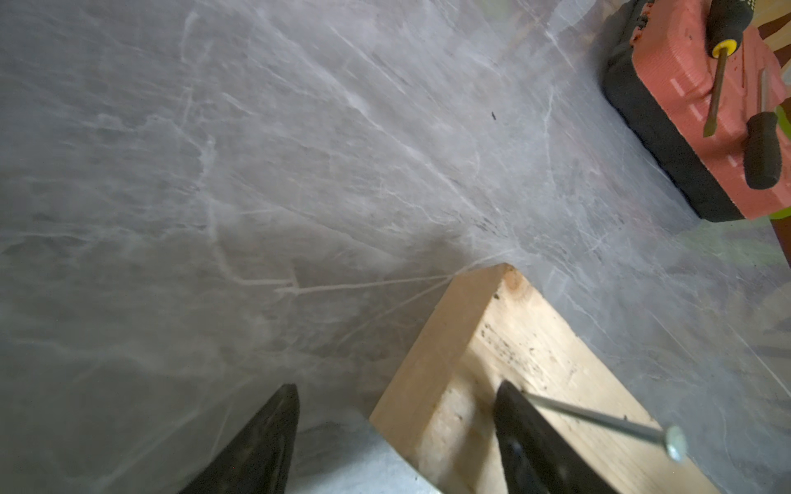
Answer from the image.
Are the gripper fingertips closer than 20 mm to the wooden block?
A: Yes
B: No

B

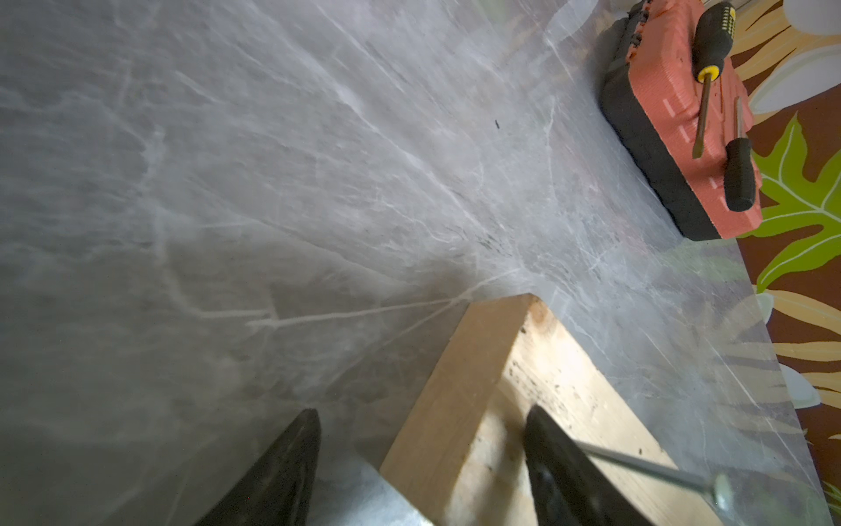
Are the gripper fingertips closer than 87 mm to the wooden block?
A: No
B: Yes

B

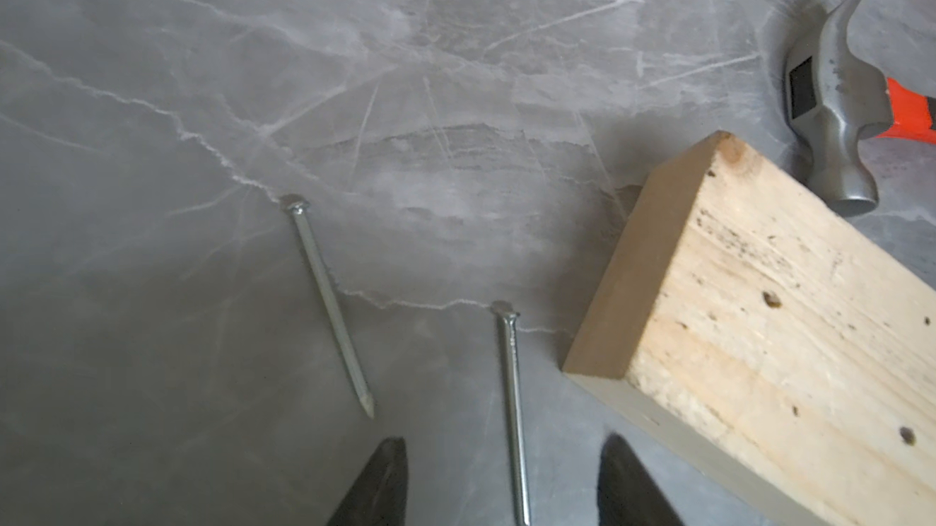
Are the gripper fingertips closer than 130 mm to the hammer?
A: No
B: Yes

A

